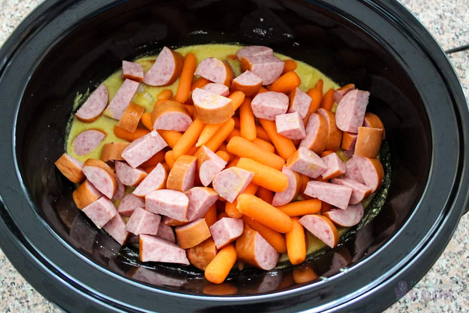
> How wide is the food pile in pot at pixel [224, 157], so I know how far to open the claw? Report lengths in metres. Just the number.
0.265
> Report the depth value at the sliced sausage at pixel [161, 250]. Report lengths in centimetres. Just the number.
56.0
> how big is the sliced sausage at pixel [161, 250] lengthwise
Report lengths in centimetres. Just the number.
4.2
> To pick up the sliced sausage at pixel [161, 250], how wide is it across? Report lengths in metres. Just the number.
0.018
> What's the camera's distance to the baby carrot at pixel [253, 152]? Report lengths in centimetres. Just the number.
57.3
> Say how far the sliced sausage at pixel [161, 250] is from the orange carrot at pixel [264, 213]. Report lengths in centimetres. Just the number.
8.8
